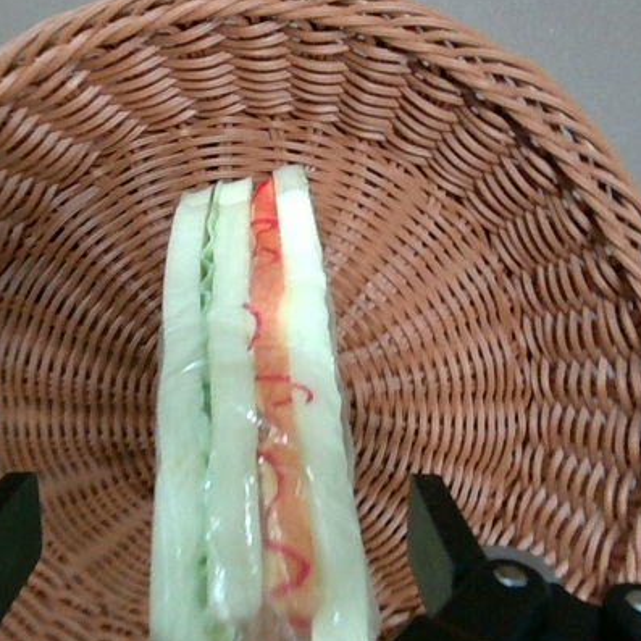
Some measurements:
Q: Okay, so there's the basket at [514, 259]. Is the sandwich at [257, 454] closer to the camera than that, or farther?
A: Closer
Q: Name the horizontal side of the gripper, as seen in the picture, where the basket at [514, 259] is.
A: Right
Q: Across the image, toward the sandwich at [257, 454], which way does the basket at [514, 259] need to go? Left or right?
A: Left
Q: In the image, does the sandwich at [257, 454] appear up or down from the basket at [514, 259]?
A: Down
